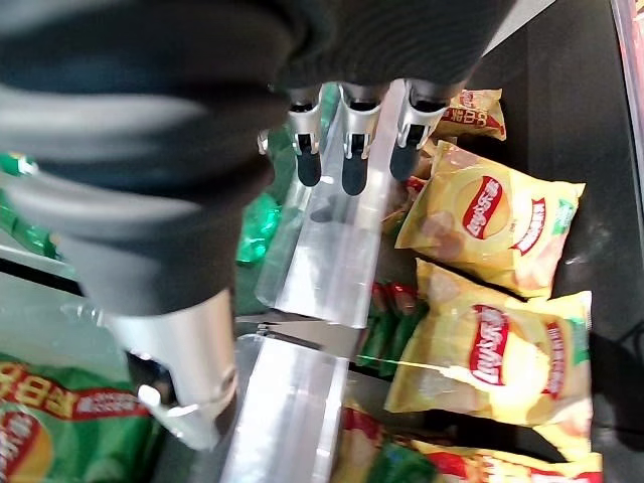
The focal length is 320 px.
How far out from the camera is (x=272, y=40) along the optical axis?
0.05 m

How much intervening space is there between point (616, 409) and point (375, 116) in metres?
0.46

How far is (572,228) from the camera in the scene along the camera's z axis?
1.523 feet

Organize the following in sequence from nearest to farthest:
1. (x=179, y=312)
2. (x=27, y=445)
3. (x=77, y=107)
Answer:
1. (x=77, y=107)
2. (x=179, y=312)
3. (x=27, y=445)

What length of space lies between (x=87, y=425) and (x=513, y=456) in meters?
0.46

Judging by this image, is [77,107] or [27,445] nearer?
[77,107]

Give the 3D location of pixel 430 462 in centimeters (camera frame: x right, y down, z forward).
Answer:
(14.0, 23.3, 36.2)

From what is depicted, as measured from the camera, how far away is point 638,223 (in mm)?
406

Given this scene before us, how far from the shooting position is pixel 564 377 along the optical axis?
1.235 feet

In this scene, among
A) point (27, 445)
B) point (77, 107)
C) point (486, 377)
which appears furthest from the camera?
point (486, 377)

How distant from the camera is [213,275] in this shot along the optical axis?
0.214ft

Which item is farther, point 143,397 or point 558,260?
point 558,260

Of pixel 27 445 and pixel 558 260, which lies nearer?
pixel 27 445

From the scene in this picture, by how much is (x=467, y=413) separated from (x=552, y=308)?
0.627 ft

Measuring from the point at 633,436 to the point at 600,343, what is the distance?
0.10 meters

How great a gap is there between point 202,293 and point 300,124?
0.11 m

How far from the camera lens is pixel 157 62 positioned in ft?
0.14

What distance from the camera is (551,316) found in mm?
415

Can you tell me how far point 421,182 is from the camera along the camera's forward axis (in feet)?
1.53

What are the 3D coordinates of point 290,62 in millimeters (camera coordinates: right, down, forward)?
(-3, -38, 62)

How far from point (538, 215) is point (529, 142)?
0.20 m

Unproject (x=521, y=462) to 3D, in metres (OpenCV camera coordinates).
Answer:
(0.254, 0.243, 0.375)

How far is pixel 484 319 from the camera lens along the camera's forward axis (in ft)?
1.29
